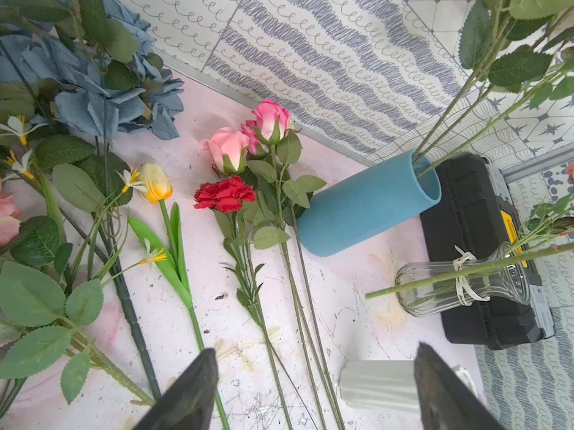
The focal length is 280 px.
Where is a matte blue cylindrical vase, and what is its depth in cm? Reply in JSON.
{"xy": [380, 197], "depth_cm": 35.8}
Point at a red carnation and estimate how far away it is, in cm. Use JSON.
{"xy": [222, 195], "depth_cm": 33.7}
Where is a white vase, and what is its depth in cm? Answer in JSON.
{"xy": [377, 383], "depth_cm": 37.9}
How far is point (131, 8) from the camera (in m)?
0.373
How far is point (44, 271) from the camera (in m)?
0.240
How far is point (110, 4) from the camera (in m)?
0.257
